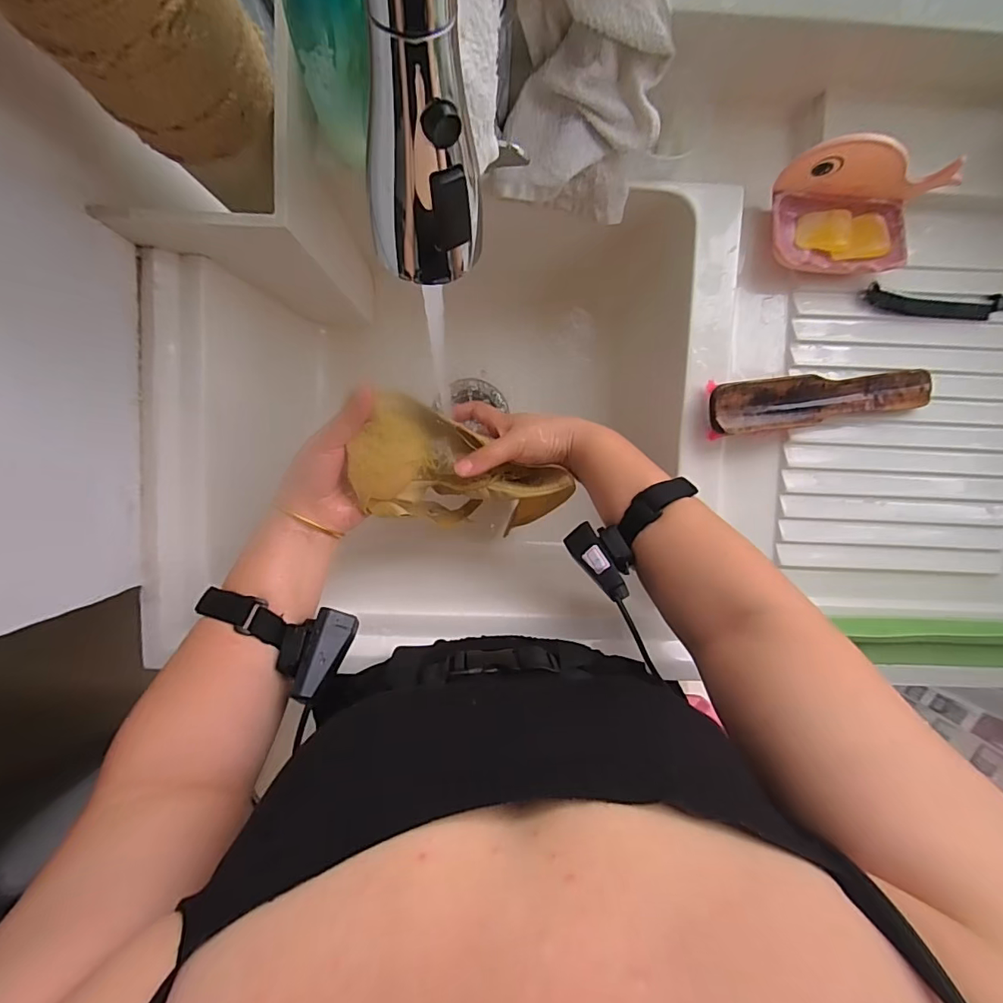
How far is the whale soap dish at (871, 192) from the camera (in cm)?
45.0
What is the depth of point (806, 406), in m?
0.450
